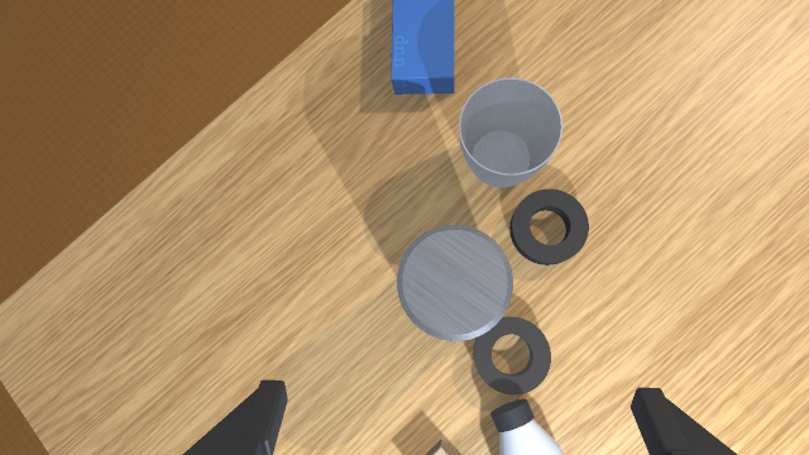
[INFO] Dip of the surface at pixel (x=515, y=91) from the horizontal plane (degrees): 86
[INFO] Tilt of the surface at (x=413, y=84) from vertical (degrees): 1
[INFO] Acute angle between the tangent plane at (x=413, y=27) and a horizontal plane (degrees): 0
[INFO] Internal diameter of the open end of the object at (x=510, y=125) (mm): 70
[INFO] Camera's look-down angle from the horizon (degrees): 79
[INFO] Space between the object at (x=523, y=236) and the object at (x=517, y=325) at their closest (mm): 47
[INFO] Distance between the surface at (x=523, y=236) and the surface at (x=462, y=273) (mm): 111
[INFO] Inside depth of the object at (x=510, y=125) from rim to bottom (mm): 78
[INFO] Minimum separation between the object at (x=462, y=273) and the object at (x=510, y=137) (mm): 46
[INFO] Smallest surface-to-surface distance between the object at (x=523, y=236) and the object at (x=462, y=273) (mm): 25
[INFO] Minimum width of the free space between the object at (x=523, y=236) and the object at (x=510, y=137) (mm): 12
